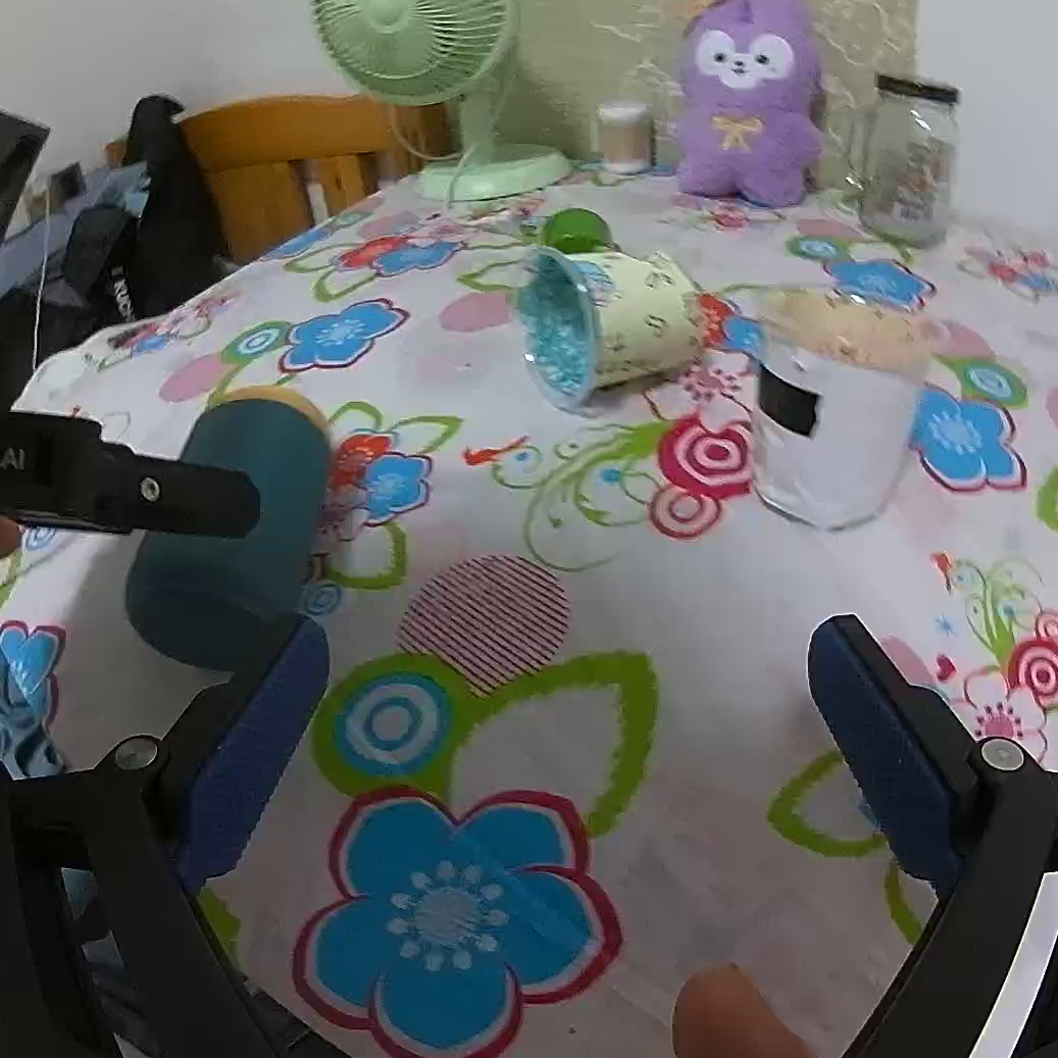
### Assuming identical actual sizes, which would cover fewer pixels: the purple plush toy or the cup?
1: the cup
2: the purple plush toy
2: the purple plush toy

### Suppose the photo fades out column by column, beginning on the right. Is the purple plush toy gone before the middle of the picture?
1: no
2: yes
2: yes

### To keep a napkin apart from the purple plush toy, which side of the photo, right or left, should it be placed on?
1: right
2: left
2: left

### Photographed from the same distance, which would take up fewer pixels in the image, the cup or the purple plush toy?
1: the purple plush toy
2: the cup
2: the cup

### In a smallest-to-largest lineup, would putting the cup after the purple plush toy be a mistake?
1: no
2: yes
2: yes

